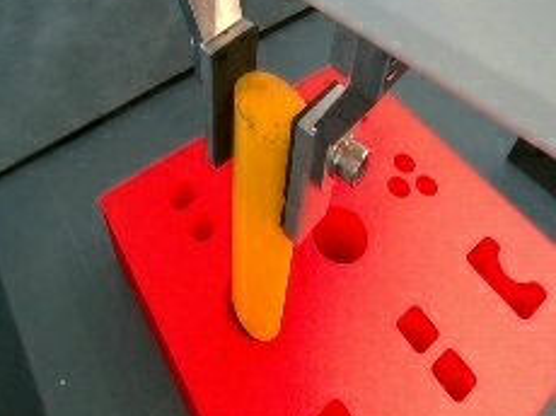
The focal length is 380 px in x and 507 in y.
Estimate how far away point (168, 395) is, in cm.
24.0
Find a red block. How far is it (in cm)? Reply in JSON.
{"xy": [412, 359], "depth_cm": 20.2}
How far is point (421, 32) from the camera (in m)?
0.066
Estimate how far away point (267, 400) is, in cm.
19.1
